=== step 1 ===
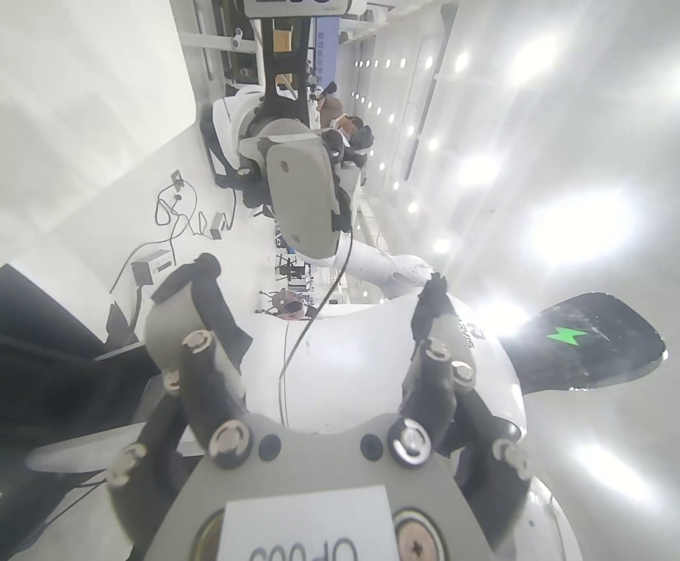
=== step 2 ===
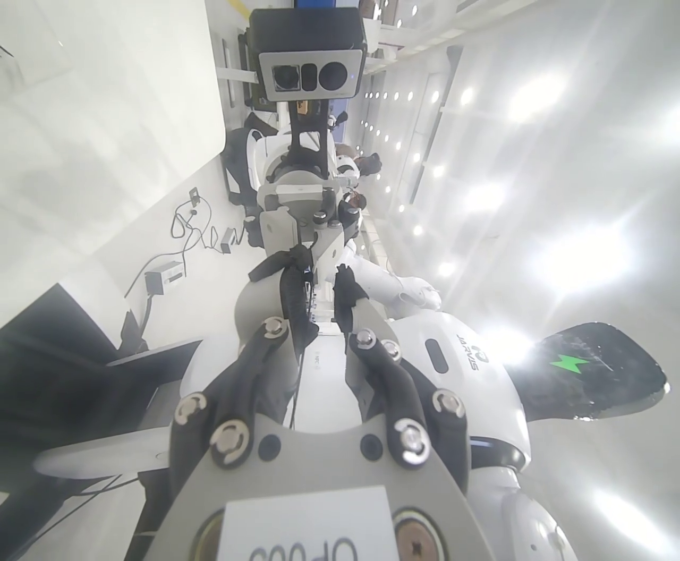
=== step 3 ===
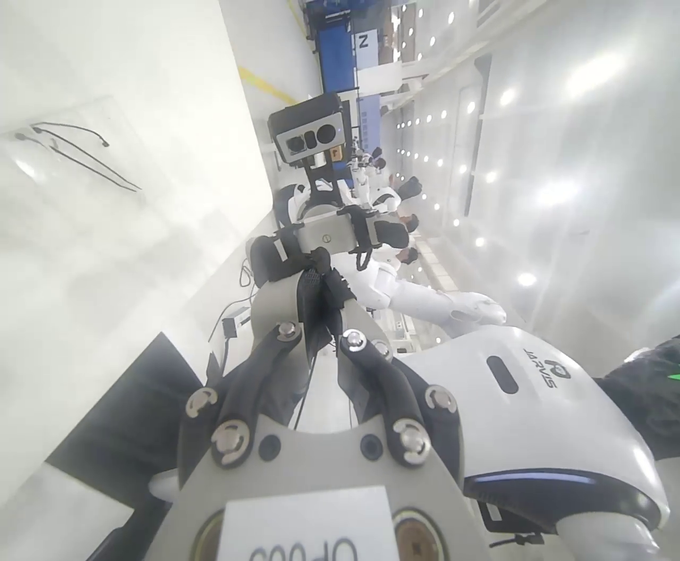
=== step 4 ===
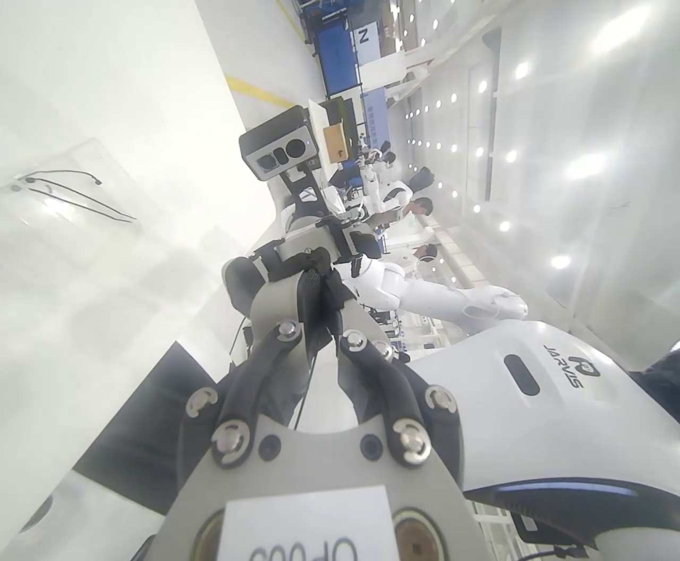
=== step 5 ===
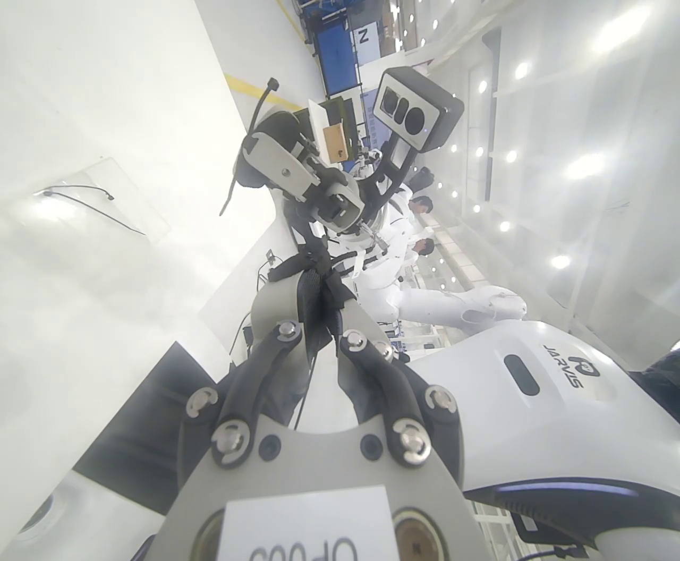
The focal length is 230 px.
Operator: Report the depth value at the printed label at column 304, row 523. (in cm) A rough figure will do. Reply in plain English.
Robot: Roughly 5 centimetres from the viewpoint.
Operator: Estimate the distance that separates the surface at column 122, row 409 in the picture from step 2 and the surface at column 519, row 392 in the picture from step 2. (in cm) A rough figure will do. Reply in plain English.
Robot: It comes to 92 centimetres.
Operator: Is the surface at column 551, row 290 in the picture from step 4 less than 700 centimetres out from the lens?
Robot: yes
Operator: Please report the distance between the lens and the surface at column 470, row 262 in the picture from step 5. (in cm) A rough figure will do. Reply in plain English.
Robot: Maybe 537 centimetres.
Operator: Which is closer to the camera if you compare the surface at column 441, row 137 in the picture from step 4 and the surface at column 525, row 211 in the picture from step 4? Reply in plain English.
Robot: The surface at column 525, row 211 in the picture from step 4 is closer to the camera.
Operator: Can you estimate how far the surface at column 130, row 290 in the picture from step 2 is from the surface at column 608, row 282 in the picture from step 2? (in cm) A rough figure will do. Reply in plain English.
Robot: Just about 474 centimetres.
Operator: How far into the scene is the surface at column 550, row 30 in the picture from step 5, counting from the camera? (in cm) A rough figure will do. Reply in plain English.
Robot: About 351 centimetres.
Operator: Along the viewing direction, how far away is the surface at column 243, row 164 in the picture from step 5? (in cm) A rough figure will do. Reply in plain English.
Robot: About 16 centimetres.
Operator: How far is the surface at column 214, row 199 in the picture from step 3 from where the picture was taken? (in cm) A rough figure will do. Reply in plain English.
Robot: I'd say 45 centimetres.
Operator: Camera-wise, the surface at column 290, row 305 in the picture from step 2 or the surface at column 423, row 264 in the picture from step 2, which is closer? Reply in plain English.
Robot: The surface at column 290, row 305 in the picture from step 2, I think.
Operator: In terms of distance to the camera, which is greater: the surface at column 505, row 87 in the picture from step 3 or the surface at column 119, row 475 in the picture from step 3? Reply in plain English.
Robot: My answer is the surface at column 505, row 87 in the picture from step 3.
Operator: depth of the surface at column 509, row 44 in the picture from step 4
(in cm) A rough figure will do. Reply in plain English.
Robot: The camera is 411 centimetres from the surface at column 509, row 44 in the picture from step 4.
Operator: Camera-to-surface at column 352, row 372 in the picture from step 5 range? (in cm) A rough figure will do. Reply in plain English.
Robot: Looks like 9 centimetres.
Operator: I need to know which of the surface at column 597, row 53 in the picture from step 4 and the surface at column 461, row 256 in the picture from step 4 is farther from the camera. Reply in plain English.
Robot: It would be the surface at column 461, row 256 in the picture from step 4.
